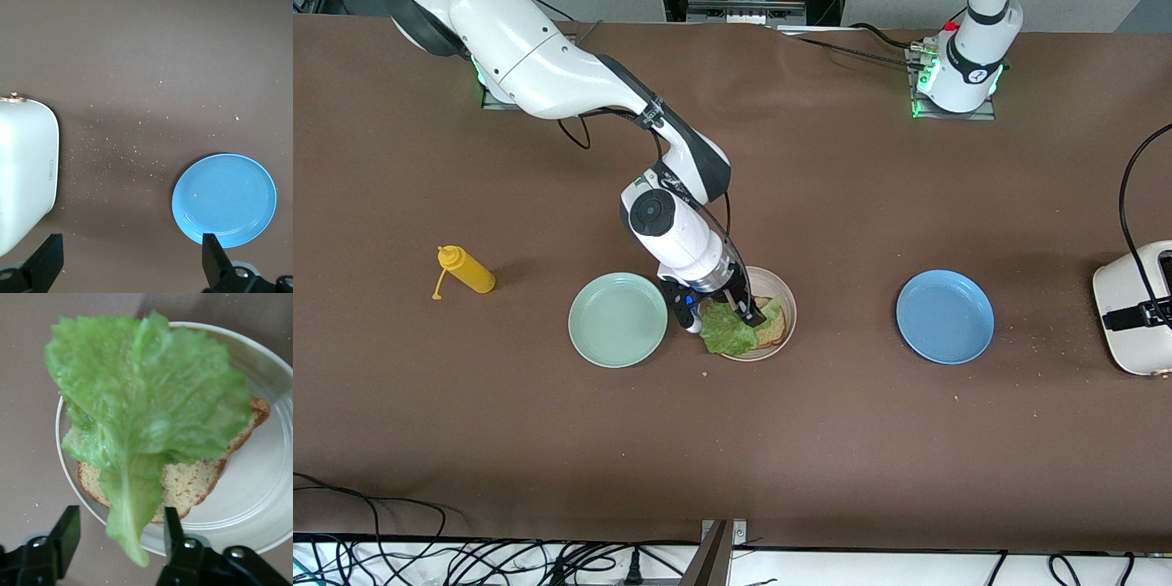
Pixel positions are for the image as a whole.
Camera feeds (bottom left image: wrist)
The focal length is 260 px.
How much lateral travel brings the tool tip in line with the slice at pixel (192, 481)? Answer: About 0.050 m to the right.
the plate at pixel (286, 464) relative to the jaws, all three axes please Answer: 0.114 m to the right, 0.030 m up and 0.021 m forward to reach the plate at pixel (286, 464).
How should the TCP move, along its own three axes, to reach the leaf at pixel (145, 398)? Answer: 0.014 m to the right, 0.077 m up and 0.010 m back in the gripper frame.
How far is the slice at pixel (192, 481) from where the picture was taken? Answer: About 0.194 m.
